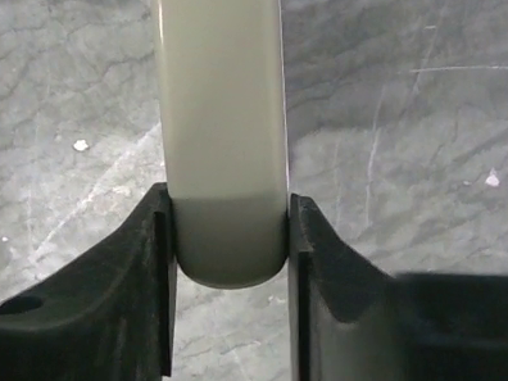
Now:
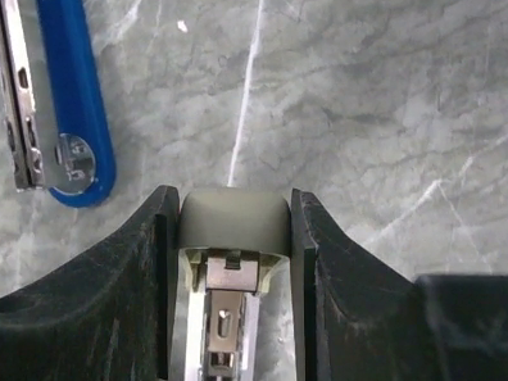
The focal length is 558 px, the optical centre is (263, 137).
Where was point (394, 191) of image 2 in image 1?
[146, 94]
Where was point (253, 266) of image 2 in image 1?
moved
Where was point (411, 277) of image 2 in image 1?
[179, 193]
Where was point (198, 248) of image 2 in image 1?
moved
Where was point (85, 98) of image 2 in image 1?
out of view
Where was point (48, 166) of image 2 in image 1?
out of view
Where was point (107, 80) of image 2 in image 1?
out of view
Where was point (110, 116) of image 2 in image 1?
out of view
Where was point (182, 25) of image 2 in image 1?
out of view
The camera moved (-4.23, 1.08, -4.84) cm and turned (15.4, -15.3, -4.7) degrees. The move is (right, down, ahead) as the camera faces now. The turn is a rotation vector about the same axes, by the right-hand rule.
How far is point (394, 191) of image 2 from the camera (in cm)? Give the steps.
In image 1: (146, 94)
Lens distortion: small
With the camera's turn undone = (146, 94) rotated by (-15.4, 15.3, 4.7) degrees = (295, 242)
Disparity in x = 295 - 394 = -99 px
Pixels from centre = 295 - 263 = 32 px
Depth = (focal length * move right - pixels from centre * move ahead) / disparity = (558 * (-4.23) - 32 * (-4.84)) / (-99) = (-2360.34 - (-154.88)) / (-99) = -2205.46 / (-99) = 22.3 cm
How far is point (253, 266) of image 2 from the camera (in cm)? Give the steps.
In image 1: it moved, so can't triangulate
Depth by eye: about 13.2 cm
